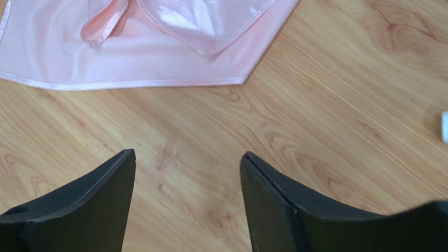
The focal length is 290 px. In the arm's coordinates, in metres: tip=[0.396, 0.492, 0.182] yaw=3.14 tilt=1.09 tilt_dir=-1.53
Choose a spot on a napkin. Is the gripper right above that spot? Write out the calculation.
Napkin: at (161, 27)
Going straight down, the gripper lands at: (200, 170)
Gap right in the picture ≈ -0.042 m
Gap up in the picture ≈ 0.164 m
Picture right, in the arm's axes = (cos(yaw), sin(yaw)) = (cos(3.14), sin(3.14)) = (-1.000, 0.002)
Picture up, in the arm's axes = (-sin(yaw), cos(yaw)) = (-0.002, -1.000)
Move = gap right · picture right + gap up · picture up = -0.042 · (-1.000, 0.002) + 0.164 · (-0.002, -1.000) = (0.042, -0.164) m
Goal = tip + move = (0.396, 0.492) + (0.042, -0.164) = (0.438, 0.328) m
Distance to move = √(0.042² + (-0.164)²) = 0.169 m
Lined up (within 0.02 m)? 0.169 ≥ 0.02, so no
